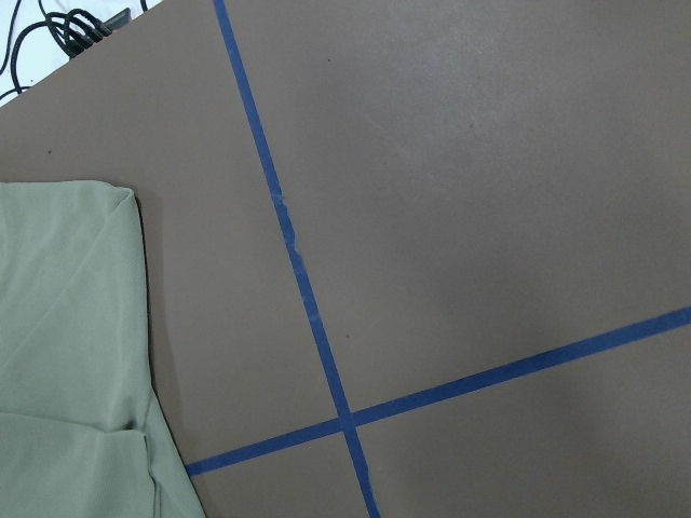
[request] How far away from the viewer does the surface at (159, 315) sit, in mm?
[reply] 422
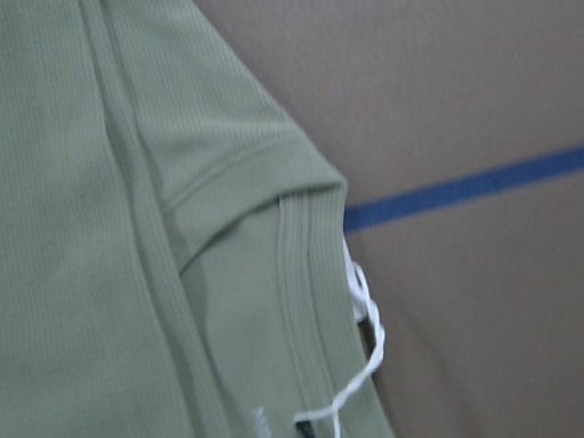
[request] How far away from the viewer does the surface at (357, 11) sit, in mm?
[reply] 249
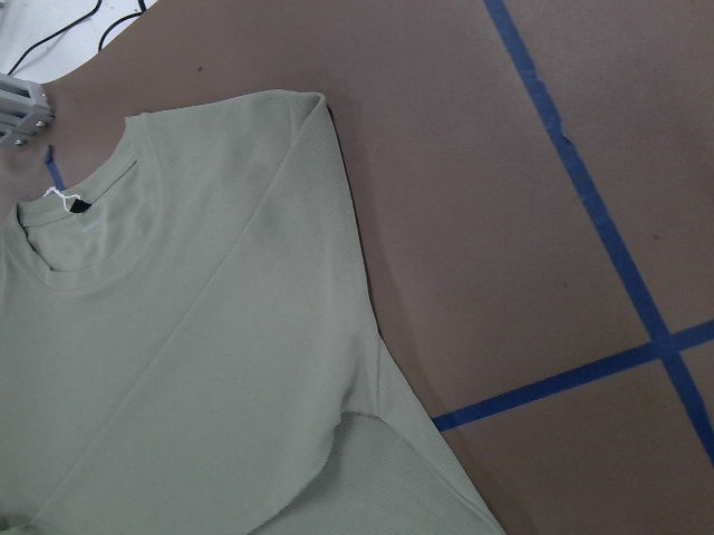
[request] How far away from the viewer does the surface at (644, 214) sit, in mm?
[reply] 290
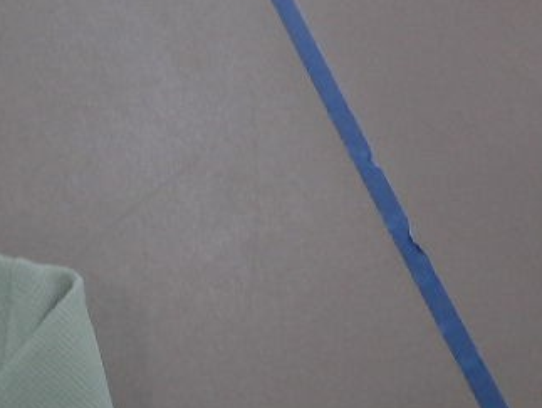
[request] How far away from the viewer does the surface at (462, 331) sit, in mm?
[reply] 316
